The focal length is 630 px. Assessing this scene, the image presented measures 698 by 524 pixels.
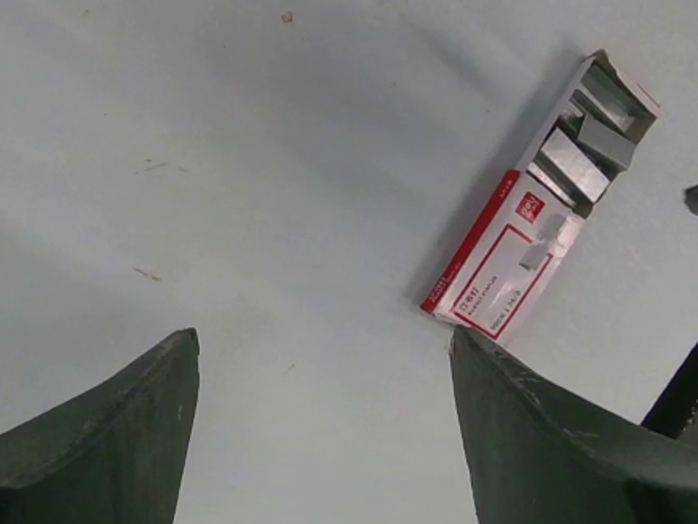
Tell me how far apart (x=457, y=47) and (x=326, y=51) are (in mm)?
52

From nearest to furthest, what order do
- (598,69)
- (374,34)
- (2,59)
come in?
(2,59), (374,34), (598,69)

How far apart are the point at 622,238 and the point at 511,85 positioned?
8.9cm

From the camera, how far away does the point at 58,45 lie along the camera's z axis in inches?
7.88

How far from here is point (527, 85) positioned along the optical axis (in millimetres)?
251

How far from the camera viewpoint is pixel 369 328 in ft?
0.840

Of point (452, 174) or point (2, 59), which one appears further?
point (452, 174)

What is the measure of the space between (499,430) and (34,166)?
17.5 cm

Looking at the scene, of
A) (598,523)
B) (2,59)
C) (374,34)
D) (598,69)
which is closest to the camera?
(598,523)

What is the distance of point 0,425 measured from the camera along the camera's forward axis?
224mm

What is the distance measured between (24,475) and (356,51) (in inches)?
7.53

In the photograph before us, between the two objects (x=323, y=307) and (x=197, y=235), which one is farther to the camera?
(x=323, y=307)

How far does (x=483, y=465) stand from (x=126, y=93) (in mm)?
165

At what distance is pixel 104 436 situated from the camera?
88mm

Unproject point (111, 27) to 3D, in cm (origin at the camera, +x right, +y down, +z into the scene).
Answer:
(-8.0, -7.8, 20.3)

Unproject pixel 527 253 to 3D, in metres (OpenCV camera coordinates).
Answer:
(0.073, -0.004, 0.256)

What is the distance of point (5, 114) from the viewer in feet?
0.658

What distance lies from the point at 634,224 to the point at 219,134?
0.187m

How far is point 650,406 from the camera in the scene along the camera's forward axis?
0.309 meters

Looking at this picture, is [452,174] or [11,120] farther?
[452,174]

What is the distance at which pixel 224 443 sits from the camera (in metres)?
0.250

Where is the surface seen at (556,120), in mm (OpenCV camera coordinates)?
(83, -57, 250)

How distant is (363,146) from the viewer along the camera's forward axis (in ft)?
0.779
